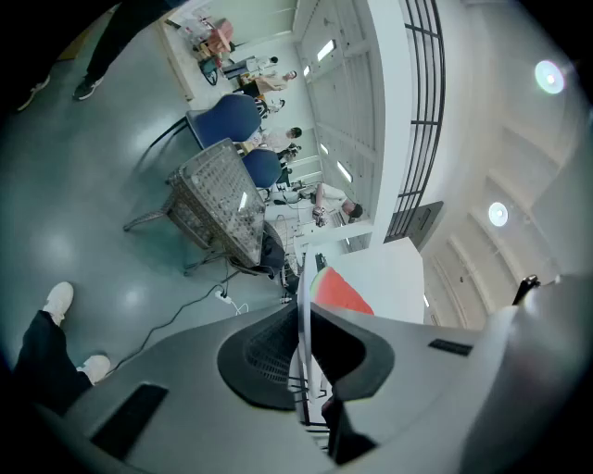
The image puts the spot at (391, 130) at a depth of 1.52 metres.
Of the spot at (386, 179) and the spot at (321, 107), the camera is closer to the spot at (386, 179).
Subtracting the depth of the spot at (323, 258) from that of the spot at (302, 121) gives 2.10 metres.
